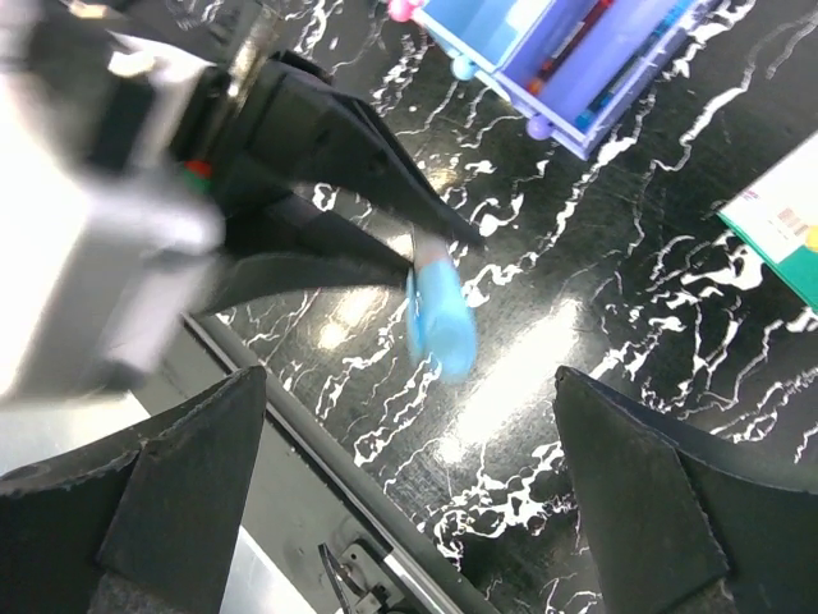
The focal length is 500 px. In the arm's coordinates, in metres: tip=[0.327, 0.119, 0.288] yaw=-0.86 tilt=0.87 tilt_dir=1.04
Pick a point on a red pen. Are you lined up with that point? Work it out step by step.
Red pen: at (571, 41)
Where the gripper would land if lowered vertically: (534, 315)
Offset right in the image ≈ 0.029 m
Offset up in the image ≈ 0.204 m
Image right, in the arm's axes = (cos(yaw), sin(yaw)) = (cos(-0.86), sin(-0.86)) = (0.652, -0.758)
Image up, in the arm's axes = (-sin(yaw), cos(yaw)) = (0.758, 0.652)
Move = offset right · image right + offset up · image up = 0.029 · (0.652, -0.758) + 0.204 · (0.758, 0.652) = (0.174, 0.111) m
New position = tip + move = (0.327, 0.119) + (0.174, 0.111) = (0.501, 0.230) m
Distance to move = √(0.174² + 0.111²) = 0.206 m
Lined up (within 0.02 m)? 0.206 ≥ 0.02, so no
